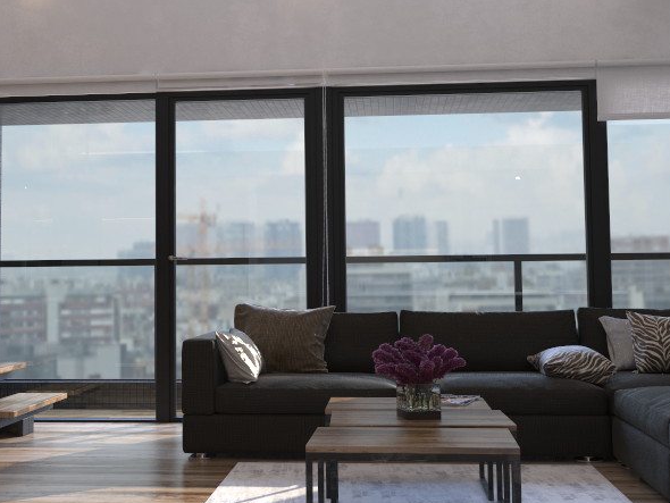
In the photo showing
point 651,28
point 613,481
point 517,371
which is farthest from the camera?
point 651,28

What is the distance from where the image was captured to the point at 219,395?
192 inches

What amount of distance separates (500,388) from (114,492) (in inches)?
73.0

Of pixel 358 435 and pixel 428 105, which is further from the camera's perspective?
pixel 428 105

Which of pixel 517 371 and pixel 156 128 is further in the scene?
pixel 156 128

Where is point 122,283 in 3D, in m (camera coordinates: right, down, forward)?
(-1.33, 0.20, 6.24)

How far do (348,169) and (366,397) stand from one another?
2.14m

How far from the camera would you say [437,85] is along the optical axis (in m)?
6.15

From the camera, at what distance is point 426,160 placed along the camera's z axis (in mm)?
6173

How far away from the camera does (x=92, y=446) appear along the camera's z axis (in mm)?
5291

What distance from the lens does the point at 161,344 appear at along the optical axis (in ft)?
20.3

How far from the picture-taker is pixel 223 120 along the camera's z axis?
20.5 feet

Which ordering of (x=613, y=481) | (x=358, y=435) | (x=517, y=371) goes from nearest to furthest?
1. (x=358, y=435)
2. (x=613, y=481)
3. (x=517, y=371)

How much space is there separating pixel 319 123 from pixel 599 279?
1.92 m

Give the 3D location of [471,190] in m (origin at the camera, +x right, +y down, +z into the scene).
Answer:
(0.83, -0.37, 6.15)

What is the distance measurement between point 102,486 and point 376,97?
3.01 m

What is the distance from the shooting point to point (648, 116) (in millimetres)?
6011

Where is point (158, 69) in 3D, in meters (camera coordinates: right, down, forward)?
(-1.10, -1.13, 6.19)

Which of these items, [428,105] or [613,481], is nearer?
[613,481]

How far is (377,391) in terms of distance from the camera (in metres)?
4.85

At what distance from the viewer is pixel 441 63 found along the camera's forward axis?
6099 millimetres

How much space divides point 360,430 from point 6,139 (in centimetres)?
383

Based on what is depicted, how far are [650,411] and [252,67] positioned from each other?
3.23 metres
